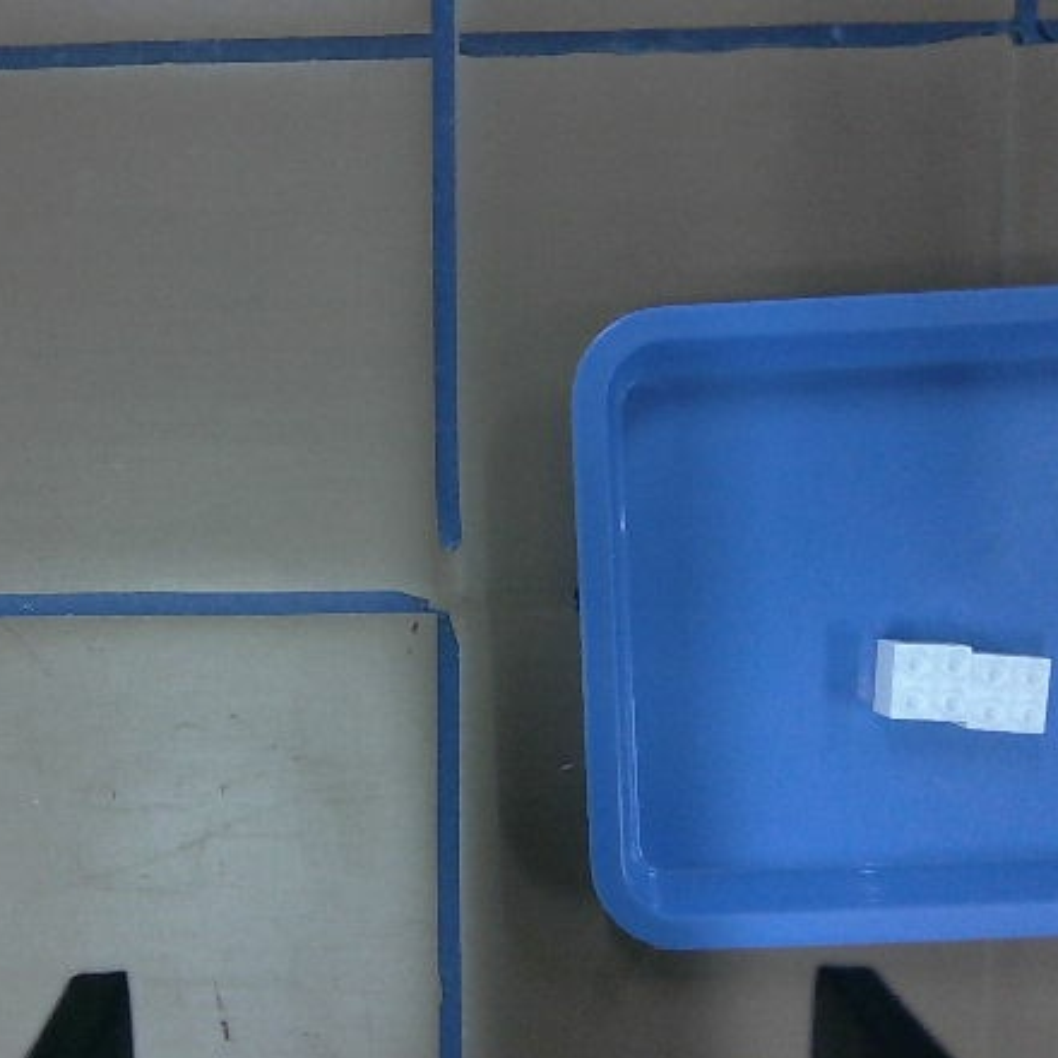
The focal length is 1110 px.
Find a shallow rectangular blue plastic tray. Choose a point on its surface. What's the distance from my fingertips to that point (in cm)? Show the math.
Where the fingertips would meet: at (477, 981), depth ≈ 16.0 cm
Shallow rectangular blue plastic tray: at (813, 479), depth ≈ 48.3 cm
Ahead = object depth − fingertip depth = 48.3 − 16.0 = 32.3 cm
Right of the fingertips ≈ 17.0 cm
Down from the fingertips ≈ -10.2 cm
Distance = √(ahead² + right² + down²) = √(32.3² + 17.0² + (-10.2)²) = 37.9 cm
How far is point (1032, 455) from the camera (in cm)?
47.8
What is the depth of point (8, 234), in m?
0.492
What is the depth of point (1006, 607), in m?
0.483
